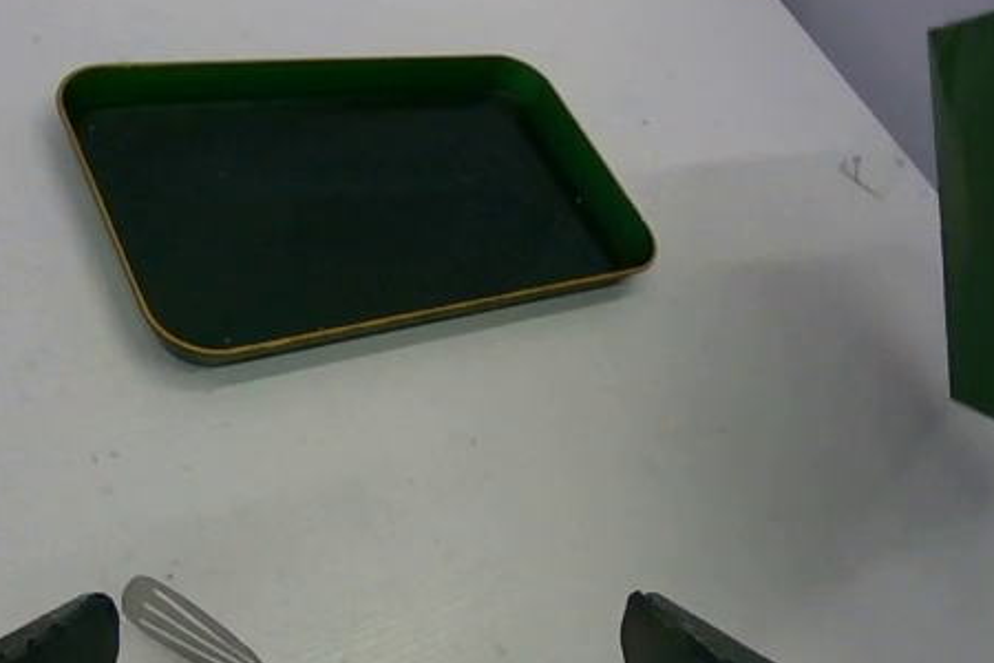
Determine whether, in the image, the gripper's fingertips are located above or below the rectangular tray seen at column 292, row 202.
In the image, the gripper's fingertips are below the rectangular tray seen at column 292, row 202.
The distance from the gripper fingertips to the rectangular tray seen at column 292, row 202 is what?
Close to 357mm.
